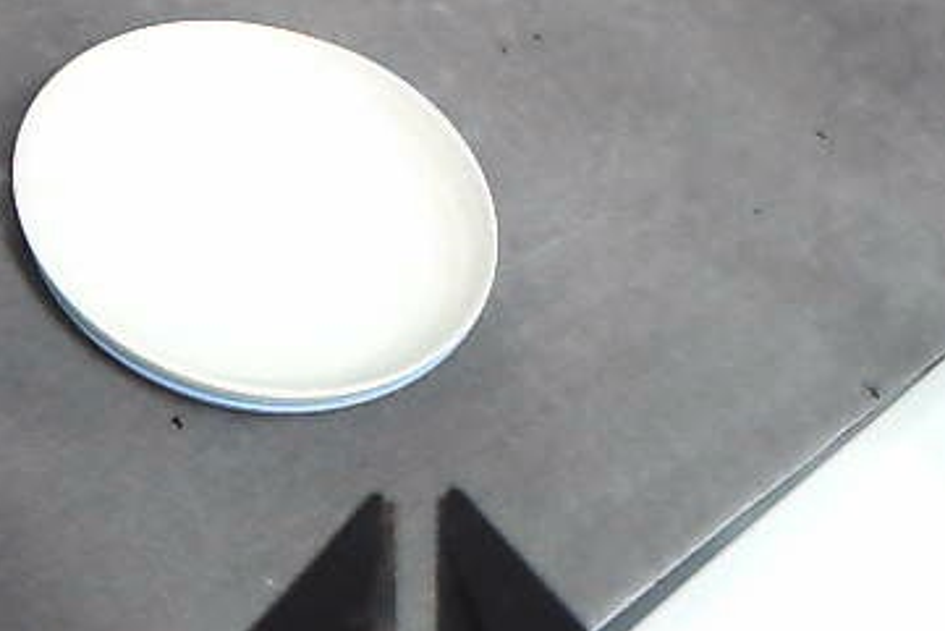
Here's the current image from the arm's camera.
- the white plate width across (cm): 20
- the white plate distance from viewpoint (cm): 52
